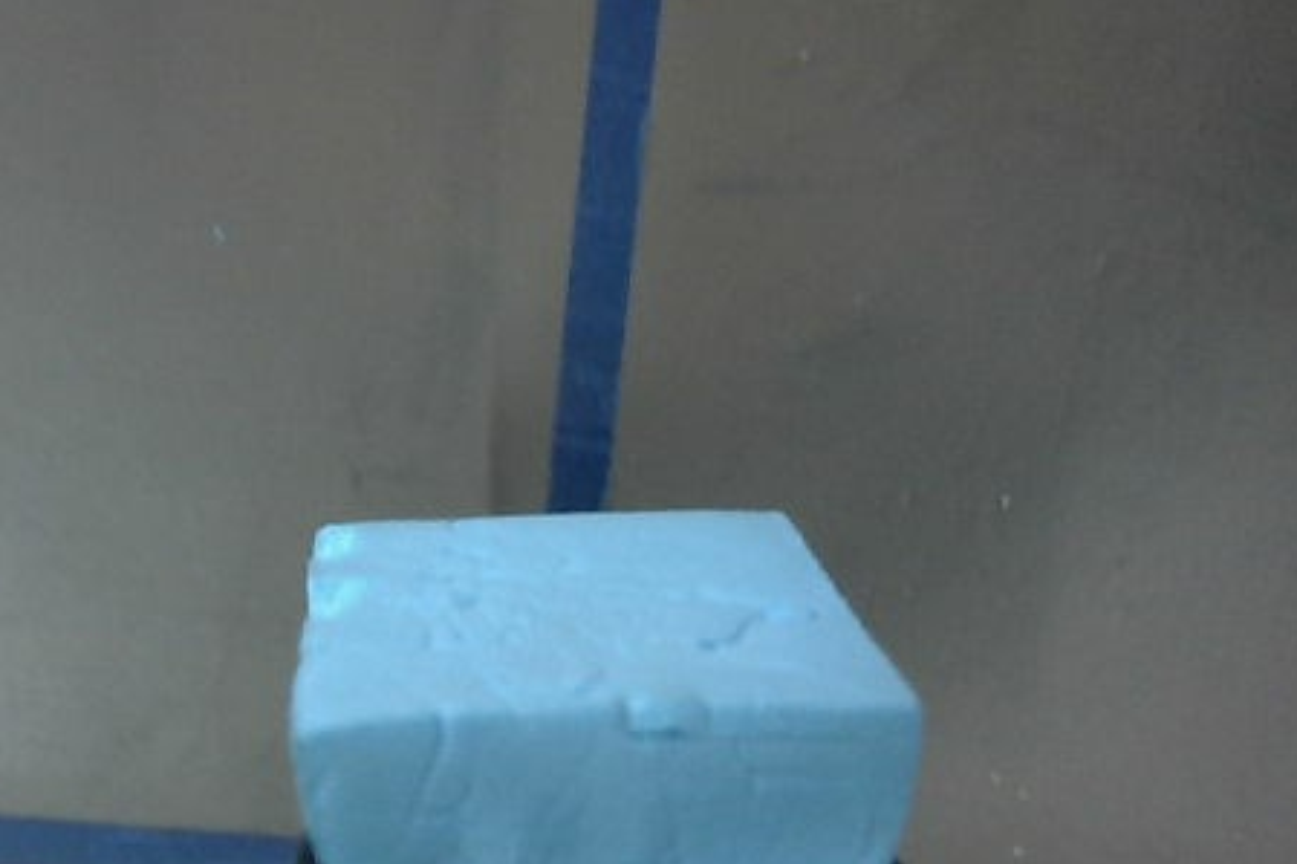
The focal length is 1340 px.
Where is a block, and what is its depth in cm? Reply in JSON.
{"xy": [608, 746], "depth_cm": 12.4}
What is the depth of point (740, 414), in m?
0.230
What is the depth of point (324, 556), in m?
0.155
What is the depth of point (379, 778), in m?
0.124
